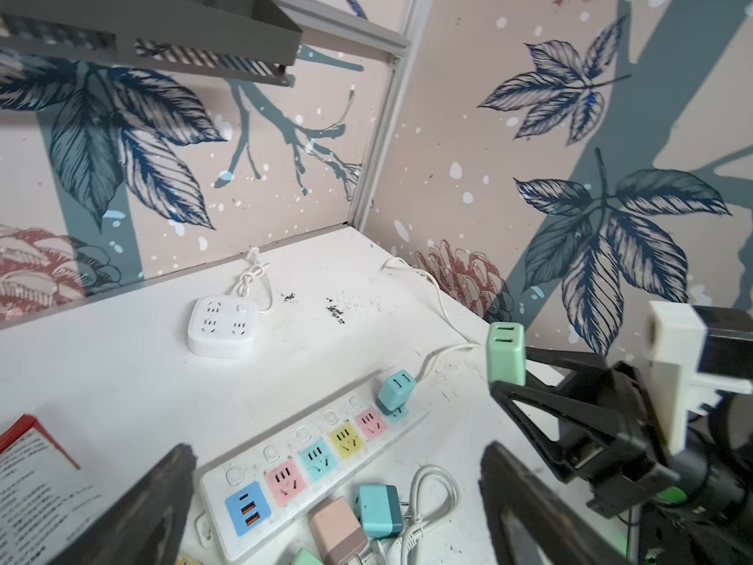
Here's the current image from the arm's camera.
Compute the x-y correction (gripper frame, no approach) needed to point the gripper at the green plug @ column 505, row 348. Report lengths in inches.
right: 5.4, down: 2.9
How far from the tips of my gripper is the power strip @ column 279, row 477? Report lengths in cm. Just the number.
28.8
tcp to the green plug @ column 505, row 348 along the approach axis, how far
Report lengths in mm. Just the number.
138
